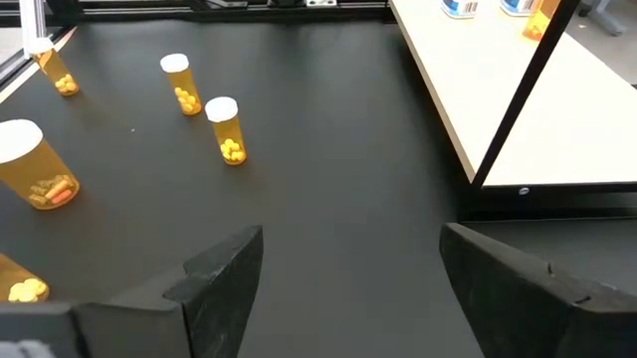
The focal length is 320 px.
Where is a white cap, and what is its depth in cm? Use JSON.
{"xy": [222, 109], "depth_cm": 27.5}
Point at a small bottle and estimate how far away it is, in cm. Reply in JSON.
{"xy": [41, 50], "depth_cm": 35.7}
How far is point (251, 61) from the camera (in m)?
0.446
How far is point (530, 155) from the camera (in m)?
0.257
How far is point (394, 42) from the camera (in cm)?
48.0
